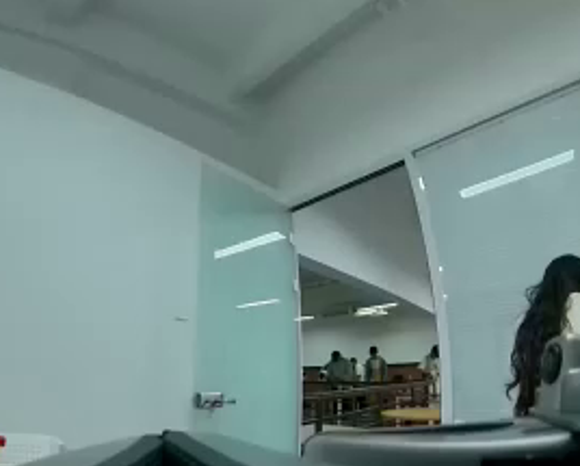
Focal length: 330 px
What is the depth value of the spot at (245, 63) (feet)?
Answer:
The depth is 8.4 feet.
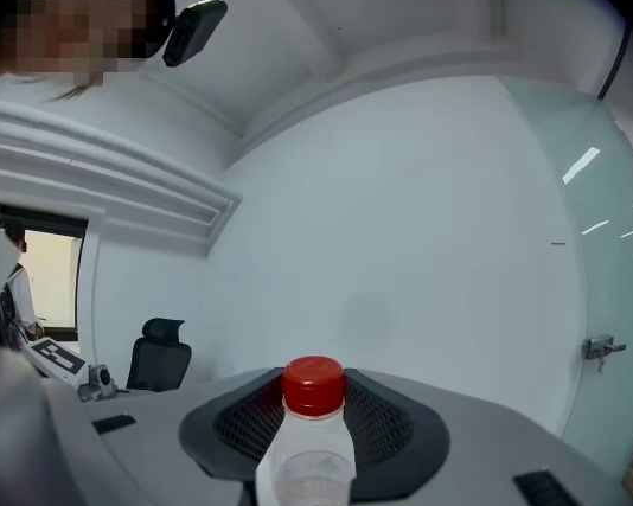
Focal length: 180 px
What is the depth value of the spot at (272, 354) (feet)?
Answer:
The depth is 3.0 feet.
